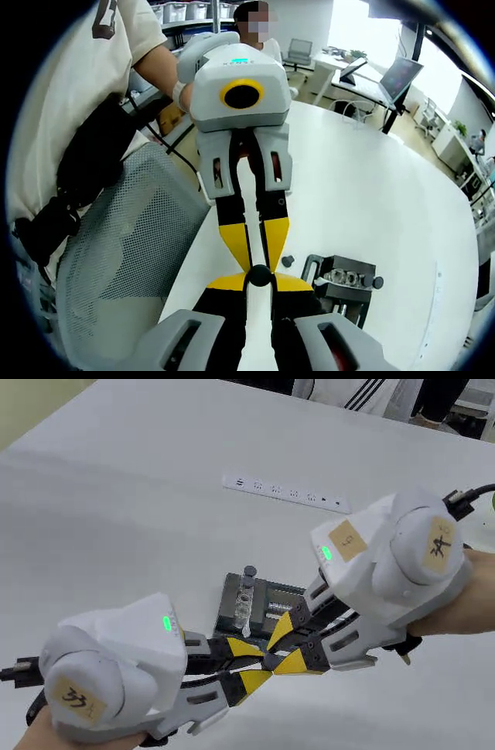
Query: What's the camera's distance to the black vise near (337, 292) in cm?
Result: 17.0 centimetres
Query: Tell me how much more distant the small dark rubber stopper near (259, 275) is than pixel (294, 280). (in cm)
Result: 2.2 centimetres
Query: Depth estimate for pixel (297, 204), please. (in cm)
Result: 29.1 centimetres
Query: whats closer to the camera pixel (302, 198) or pixel (265, 279)
Result: pixel (265, 279)
Query: Would you say pixel (359, 286) sits under 10 centimetres away from the camera? Return a boolean.
Result: false
Query: 20 centimetres: is pixel (252, 244) farther than that from the camera? Return a boolean.
Result: true
Query: From the camera, how far is pixel (261, 67) in cm?
Result: 7.6 centimetres
Query: Estimate the real-world distance between the small dark rubber stopper near (259, 275) and the black vise near (337, 292). (in cm)
Result: 13.7 centimetres
